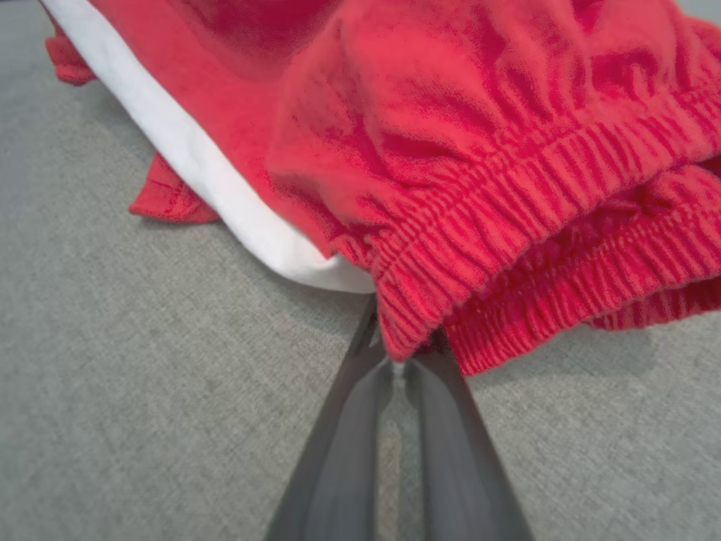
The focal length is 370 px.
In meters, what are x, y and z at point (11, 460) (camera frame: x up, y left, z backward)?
(-0.050, 0.092, -0.099)

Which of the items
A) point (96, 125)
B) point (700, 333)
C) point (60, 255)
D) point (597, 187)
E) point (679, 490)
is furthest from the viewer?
point (96, 125)

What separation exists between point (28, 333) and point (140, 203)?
0.170ft

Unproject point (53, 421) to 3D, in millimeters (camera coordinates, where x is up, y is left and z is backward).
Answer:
(-41, 83, -102)

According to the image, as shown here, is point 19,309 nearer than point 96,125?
Yes

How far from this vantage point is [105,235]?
0.440 feet

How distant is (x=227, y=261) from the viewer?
0.415 feet

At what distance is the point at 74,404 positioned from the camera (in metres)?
0.104

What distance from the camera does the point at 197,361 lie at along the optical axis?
0.352ft

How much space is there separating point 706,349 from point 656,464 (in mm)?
41

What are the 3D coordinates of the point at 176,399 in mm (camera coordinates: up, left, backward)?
(-35, 49, -102)

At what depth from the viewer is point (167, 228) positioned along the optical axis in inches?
5.28

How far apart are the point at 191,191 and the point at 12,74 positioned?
16.5 centimetres

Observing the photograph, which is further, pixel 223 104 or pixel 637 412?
pixel 223 104

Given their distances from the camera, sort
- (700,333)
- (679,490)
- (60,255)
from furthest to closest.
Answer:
(60,255)
(700,333)
(679,490)

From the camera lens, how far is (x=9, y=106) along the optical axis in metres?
0.183

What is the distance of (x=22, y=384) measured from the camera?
109 mm

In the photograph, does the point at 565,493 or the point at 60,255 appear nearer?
the point at 565,493

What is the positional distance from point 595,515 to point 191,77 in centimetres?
18.3

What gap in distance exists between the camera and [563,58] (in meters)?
0.065

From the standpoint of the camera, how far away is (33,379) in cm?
10.9

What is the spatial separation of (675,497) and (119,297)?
0.164m

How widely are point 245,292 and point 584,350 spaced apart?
104 millimetres
